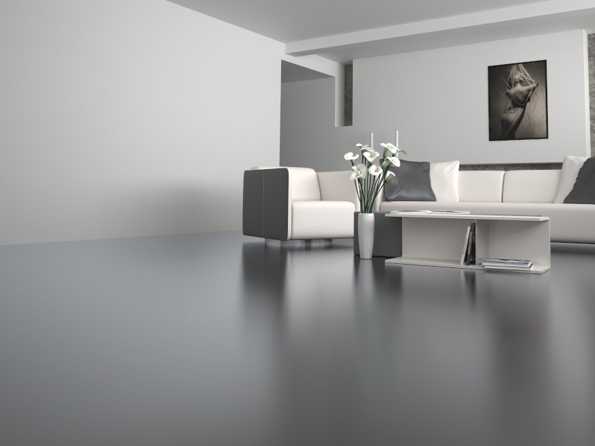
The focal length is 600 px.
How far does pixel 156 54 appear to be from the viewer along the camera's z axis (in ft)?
20.3

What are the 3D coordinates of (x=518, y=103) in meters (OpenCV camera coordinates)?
(2.84, -1.53, 7.51)

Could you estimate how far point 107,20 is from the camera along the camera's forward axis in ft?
18.6

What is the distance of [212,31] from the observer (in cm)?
683

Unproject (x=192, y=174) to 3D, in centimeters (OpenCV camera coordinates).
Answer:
(-117, -54, 670)

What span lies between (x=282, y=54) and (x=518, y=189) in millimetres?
3747

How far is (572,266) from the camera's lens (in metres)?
3.84

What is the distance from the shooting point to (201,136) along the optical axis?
678cm

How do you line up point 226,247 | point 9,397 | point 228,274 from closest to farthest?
point 9,397 → point 228,274 → point 226,247

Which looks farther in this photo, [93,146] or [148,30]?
[148,30]

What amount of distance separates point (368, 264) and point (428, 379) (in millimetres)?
2392

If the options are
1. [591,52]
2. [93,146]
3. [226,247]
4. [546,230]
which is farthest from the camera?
[591,52]

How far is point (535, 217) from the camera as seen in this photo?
3590 millimetres

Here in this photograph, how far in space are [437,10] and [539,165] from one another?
2594 mm

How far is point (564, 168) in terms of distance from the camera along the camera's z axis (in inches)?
220

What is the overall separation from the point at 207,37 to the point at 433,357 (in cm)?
586

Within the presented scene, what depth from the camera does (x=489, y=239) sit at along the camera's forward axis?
3.87 meters

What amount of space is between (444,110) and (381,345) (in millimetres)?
6802

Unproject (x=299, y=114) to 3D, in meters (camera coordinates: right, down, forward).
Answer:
(0.02, -1.74, 9.49)

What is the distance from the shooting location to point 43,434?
1.15 meters

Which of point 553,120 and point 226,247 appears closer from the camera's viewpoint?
point 226,247

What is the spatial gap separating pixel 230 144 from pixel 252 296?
4781 millimetres

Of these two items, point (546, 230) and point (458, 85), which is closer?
point (546, 230)
